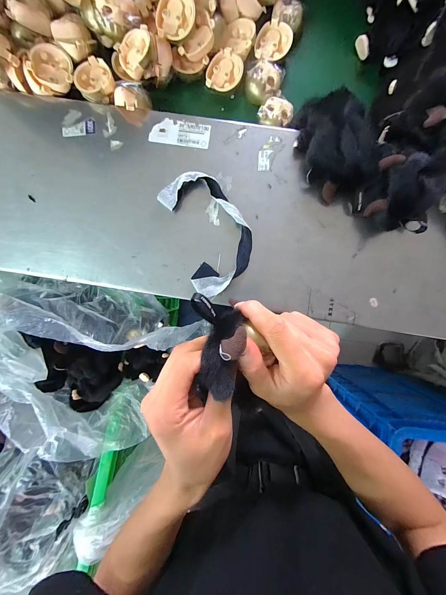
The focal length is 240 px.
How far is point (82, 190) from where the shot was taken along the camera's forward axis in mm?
322

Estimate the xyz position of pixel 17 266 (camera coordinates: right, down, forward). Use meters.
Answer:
(-0.276, -0.042, 0.325)

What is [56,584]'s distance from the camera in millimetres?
250

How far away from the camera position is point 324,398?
25.8cm

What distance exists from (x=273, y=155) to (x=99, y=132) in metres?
0.232

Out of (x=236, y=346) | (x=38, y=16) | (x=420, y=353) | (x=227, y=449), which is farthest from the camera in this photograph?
(x=420, y=353)

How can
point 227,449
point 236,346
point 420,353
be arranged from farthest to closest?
1. point 420,353
2. point 227,449
3. point 236,346

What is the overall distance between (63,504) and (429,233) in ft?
2.804

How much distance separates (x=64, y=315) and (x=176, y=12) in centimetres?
42.3

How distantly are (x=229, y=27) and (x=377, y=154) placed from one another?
10.47 inches

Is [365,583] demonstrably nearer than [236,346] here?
No

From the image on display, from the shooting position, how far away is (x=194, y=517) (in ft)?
1.112

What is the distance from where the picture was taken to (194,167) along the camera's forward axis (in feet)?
1.050

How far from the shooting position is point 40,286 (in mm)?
404

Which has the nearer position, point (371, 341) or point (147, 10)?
point (147, 10)

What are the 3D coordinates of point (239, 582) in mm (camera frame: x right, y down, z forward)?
(16, 268, 227)

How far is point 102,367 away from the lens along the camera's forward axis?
45.1 centimetres

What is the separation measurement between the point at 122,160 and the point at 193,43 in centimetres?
17.4

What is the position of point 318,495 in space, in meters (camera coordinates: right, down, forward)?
(0.120, 0.250, 0.304)

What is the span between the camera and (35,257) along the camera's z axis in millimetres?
322

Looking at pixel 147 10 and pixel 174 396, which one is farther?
pixel 147 10

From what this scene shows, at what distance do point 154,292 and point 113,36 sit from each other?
1.058 feet

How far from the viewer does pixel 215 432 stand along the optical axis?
0.635 ft
